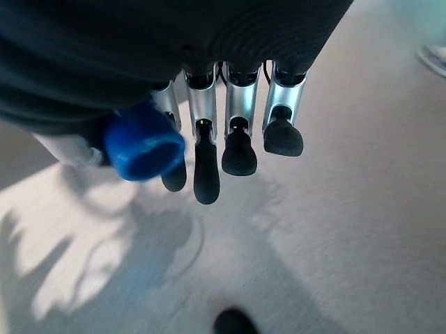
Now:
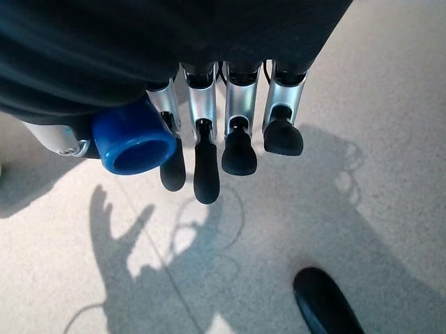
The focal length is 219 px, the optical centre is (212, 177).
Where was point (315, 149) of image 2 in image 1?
[240, 187]
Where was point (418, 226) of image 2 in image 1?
[325, 262]
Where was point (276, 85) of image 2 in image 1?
on the gripper
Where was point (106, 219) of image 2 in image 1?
[9, 257]
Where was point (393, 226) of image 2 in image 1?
[304, 262]
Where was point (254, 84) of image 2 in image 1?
on the gripper
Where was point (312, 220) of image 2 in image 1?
[234, 256]
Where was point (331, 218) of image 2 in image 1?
[251, 255]
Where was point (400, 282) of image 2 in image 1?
[309, 316]
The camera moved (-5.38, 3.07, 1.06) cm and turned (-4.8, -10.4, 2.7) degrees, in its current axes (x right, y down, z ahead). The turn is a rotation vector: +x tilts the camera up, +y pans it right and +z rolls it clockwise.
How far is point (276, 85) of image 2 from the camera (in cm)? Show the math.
Same point in image 1: it moves with the camera, so can't triangulate
Depth ≈ 11.9 cm
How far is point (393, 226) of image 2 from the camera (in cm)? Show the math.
Same point in image 1: (304, 262)
Lens distortion: small
Without the rotation = (304, 262) rotated by (4.8, 10.4, -2.7) degrees = (355, 243)
Parallax in x = 355 − 393 = -38 px
Pixels from centre = 355 − 212 = 143 px
Depth = (focal length × move right − pixels from centre × move ahead) ÷ parallax = (219 × (-5.38) − 143 × 1.06) ÷ (-38) = (-1178.22 − 151.58) ÷ (-38) = -1329.8 ÷ (-38) = 35.0 cm
